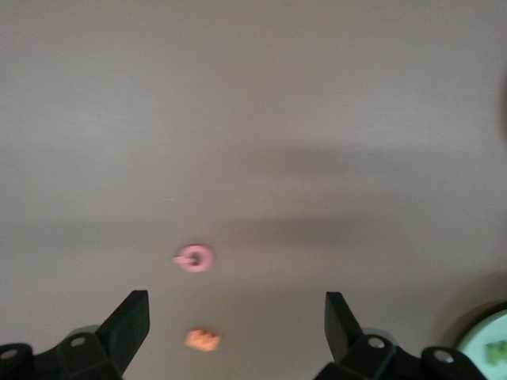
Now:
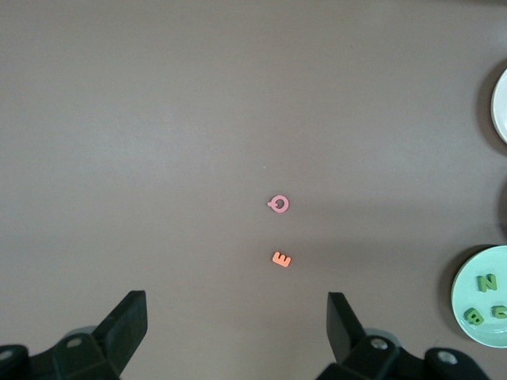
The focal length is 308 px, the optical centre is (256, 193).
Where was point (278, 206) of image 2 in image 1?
[193, 261]
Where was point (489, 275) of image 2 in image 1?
[503, 342]
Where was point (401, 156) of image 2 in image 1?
[387, 177]
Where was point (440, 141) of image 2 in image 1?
[446, 152]
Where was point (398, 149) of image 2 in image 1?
[384, 166]
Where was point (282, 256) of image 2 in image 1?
[206, 335]
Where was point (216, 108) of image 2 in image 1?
[75, 101]
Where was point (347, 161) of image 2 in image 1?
[303, 187]
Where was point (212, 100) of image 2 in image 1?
[66, 86]
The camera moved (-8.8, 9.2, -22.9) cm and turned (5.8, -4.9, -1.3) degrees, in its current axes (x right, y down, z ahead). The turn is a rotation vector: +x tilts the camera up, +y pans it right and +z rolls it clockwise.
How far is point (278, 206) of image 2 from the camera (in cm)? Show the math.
Same point in image 1: (193, 261)
Lens distortion: small
With the camera's turn undone = (193, 261) rotated by (-5.8, 4.9, 1.3) degrees = (217, 292)
Shift in y = 292 − 206 = 86 px
Pixels from centre = 292 − 193 = 99 px
Depth = (focal length × move down − pixels from centre × move ahead) / shift = (308 × 9.2 − 99 × (-22.9)) / 86 = (2833.6 − (-2267.1)) / 86 = 5100.7 / 86 = 59.3 cm
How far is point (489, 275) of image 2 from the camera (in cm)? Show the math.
Same point in image 1: (503, 342)
Lens distortion: small
With the camera's turn undone = (503, 342) rotated by (-5.8, 4.9, 1.3) degrees = (563, 404)
Shift in y = 404 − 275 = 129 px
Pixels from centre = 404 − 193 = 211 px
Depth = (focal length × move down − pixels from centre × move ahead) / shift = (308 × 9.2 − 211 × (-22.9)) / 129 = (2833.6 − (-4831.9)) / 129 = 7665.5 / 129 = 59.4 cm
